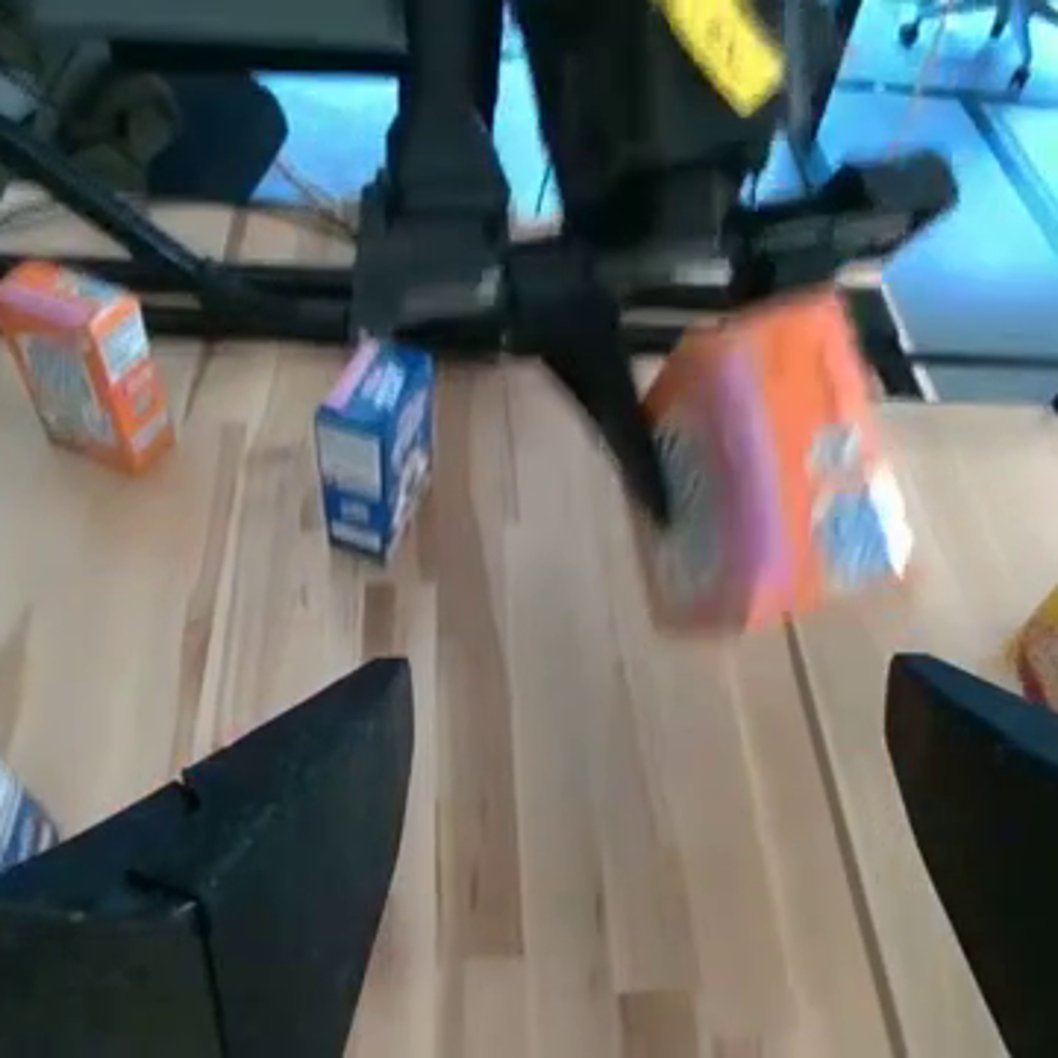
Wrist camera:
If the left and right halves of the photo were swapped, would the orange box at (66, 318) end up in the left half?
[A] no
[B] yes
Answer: [A]
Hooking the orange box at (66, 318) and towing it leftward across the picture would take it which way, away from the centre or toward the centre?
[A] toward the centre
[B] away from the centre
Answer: [B]
